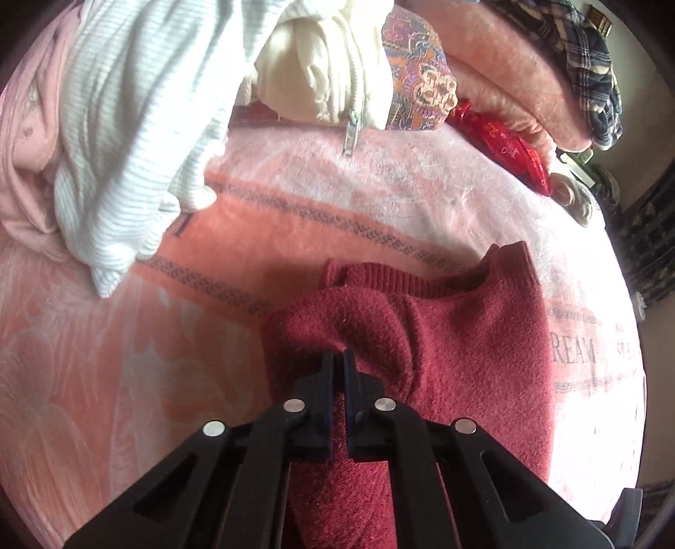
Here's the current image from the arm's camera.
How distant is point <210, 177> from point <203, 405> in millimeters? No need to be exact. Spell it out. Two hundred thirty millimetres.
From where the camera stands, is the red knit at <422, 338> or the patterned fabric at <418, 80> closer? The red knit.
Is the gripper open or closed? The gripper appears closed, with its two fingertips nearly together.
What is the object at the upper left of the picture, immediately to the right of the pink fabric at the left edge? It is a white, ribbed or striped piece of cloth that appears to be a garment.
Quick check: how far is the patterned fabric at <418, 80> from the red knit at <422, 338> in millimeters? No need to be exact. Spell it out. Two hundred seventy-two millimetres.
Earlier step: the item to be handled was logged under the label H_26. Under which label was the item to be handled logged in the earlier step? The label H_26.
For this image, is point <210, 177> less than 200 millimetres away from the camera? No.
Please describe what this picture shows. A dark two-fingered gripper is positioned over a dark red knit garment on a pink patterned bed covering, with other clothes and fabrics piled along the far side.
